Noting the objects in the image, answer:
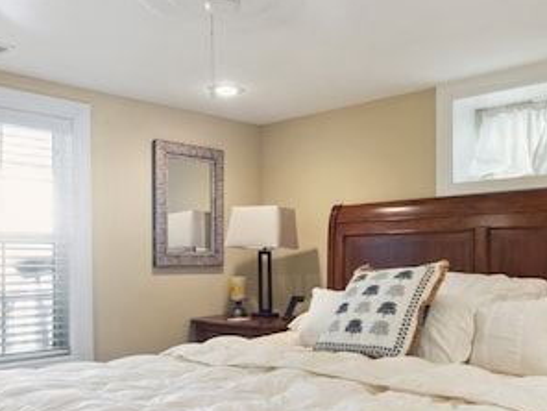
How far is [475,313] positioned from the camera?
93.2 inches

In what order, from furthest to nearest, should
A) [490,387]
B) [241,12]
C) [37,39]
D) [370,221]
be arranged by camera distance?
1. [370,221]
2. [37,39]
3. [241,12]
4. [490,387]

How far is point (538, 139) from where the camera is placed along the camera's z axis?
317 cm

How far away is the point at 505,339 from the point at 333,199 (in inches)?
80.8

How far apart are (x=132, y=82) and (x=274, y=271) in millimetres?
1647

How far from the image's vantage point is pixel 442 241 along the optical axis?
328 cm

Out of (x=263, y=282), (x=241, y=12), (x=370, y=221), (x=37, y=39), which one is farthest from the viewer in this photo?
(x=263, y=282)

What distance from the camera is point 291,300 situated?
413 centimetres

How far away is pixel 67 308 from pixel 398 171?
2.17m

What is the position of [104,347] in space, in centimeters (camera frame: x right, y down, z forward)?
(-103, 88, 371)

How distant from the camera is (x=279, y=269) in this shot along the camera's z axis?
4391 mm

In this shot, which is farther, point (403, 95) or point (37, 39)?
point (403, 95)

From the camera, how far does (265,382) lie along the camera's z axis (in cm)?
190

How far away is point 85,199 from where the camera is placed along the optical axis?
3.70 metres

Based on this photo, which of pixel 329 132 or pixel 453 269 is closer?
pixel 453 269

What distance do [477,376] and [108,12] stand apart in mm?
2079

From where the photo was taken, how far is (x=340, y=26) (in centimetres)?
272

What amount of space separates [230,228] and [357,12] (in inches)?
73.7

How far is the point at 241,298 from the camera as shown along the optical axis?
423 centimetres

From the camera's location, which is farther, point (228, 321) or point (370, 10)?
point (228, 321)

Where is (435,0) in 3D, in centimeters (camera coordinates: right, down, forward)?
(66, -82, 241)

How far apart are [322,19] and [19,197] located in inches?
79.4

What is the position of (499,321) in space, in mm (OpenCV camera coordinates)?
(919, 467, 2255)
